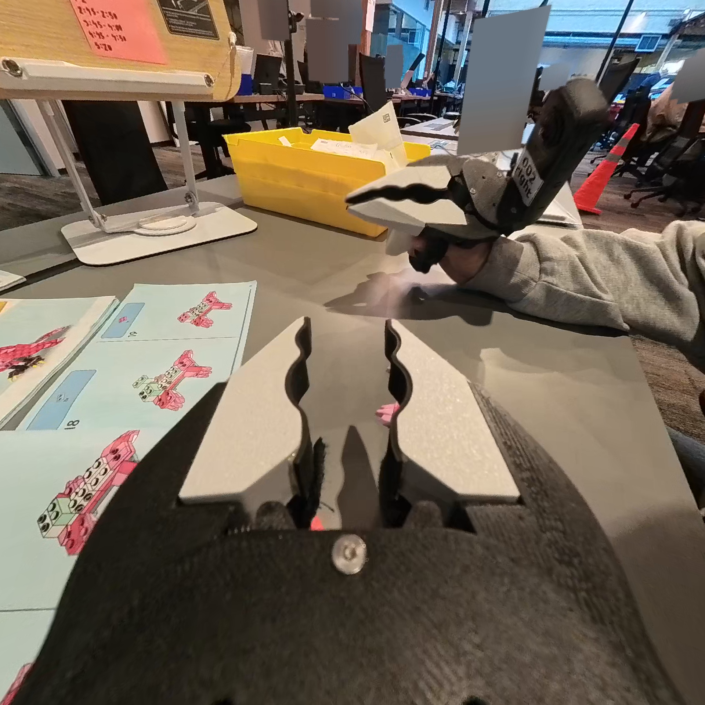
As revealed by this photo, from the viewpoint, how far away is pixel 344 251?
416 mm

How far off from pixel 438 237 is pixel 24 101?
435.9 cm

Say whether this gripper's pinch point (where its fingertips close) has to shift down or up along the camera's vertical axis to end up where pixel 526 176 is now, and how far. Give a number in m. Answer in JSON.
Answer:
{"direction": "up", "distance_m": 0.136}

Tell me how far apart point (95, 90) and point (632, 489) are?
0.570 meters

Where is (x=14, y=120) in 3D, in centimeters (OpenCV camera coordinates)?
(-303.0, -208.1, 265.5)

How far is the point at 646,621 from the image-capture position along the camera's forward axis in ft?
0.447

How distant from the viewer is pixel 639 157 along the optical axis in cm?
384.8

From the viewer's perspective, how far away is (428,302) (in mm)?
329

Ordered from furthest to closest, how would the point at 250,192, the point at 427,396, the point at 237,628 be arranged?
the point at 250,192
the point at 427,396
the point at 237,628

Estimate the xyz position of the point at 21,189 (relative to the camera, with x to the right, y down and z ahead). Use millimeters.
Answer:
(-2917, -1438, 2606)

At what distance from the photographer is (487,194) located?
0.265 meters

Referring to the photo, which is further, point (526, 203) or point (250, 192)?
point (250, 192)

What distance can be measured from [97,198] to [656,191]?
564.7 centimetres

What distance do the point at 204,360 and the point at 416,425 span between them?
212mm

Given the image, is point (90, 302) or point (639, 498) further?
point (90, 302)

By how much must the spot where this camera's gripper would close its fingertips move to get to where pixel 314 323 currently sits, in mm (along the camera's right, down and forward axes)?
(-37, -13, 134)

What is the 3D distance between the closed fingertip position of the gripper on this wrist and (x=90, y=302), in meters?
0.282

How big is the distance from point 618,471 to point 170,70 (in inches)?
23.33

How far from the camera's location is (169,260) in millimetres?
362

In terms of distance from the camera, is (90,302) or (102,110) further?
(102,110)

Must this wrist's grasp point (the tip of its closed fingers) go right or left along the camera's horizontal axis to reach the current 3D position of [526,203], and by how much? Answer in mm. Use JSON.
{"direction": "right", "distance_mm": 155}

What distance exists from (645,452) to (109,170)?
10.139ft

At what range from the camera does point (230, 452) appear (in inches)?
2.82

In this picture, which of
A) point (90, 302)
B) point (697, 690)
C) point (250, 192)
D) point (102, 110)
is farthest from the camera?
point (102, 110)

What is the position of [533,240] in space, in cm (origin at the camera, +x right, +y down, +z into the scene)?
(19.0, -11.7, 30.9)

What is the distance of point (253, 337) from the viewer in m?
0.266

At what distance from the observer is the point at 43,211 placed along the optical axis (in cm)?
224.4
